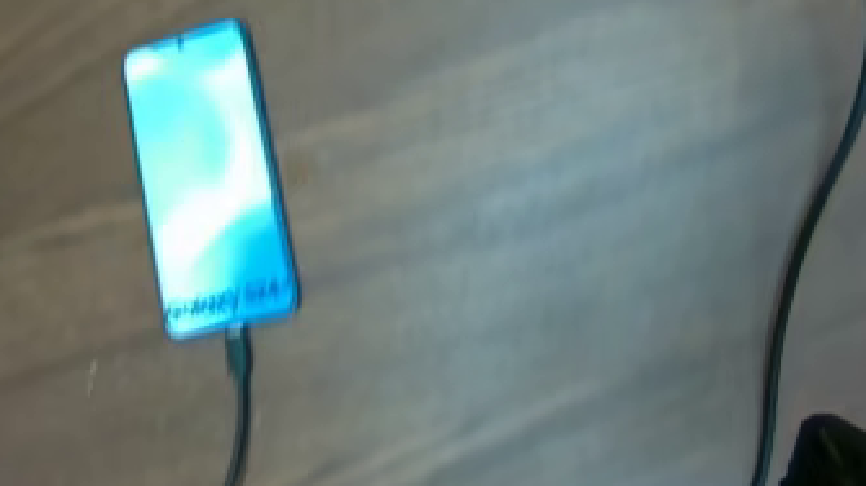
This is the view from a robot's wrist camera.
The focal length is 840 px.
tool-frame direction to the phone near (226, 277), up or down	down
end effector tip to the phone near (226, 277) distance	34.8 cm
